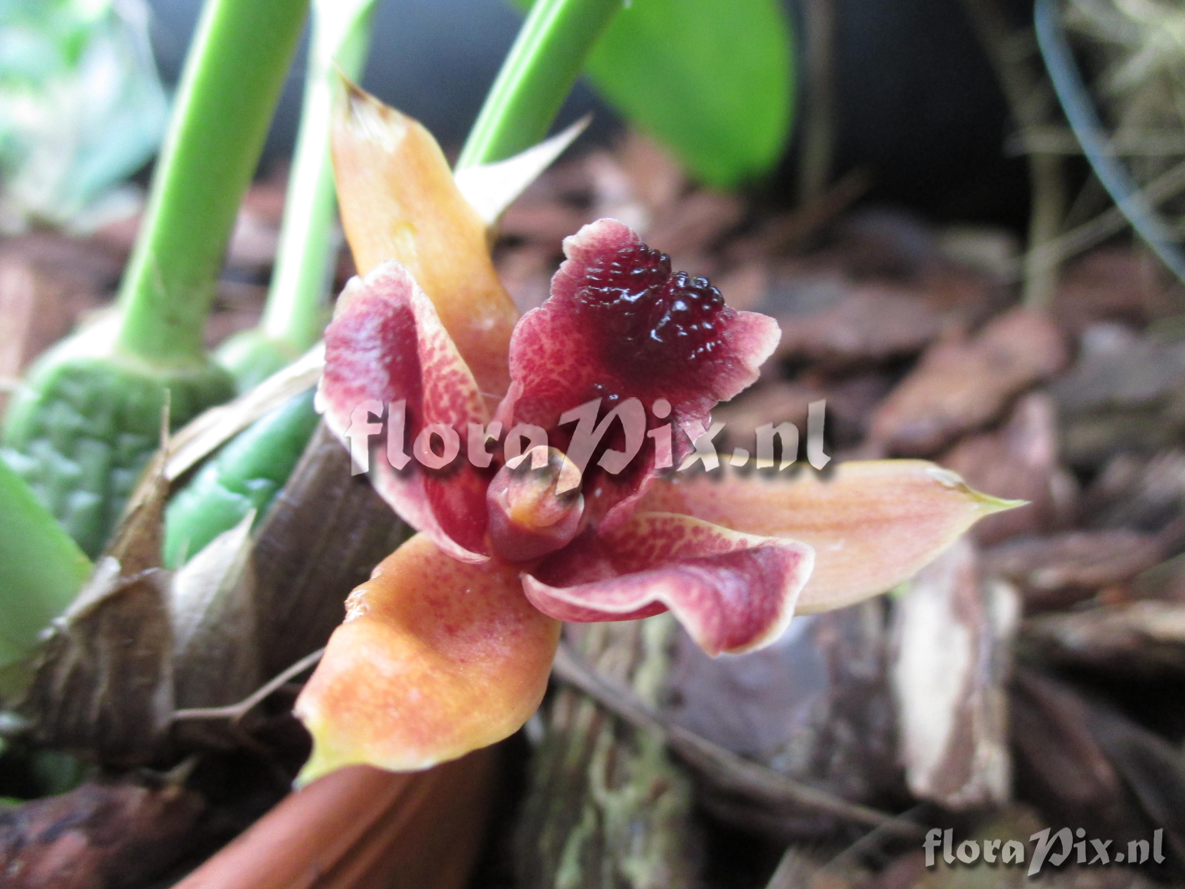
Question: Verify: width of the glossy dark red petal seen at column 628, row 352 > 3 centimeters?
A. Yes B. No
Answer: B

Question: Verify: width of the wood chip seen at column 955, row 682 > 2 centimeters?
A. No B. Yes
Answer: A

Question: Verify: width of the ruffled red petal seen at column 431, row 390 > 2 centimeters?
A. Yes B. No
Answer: B

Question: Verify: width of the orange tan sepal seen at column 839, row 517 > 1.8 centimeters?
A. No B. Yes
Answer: A

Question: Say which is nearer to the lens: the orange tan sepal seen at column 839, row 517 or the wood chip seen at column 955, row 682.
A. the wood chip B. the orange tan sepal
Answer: B

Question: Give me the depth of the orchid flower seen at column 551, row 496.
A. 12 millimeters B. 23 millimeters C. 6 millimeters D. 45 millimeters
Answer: D

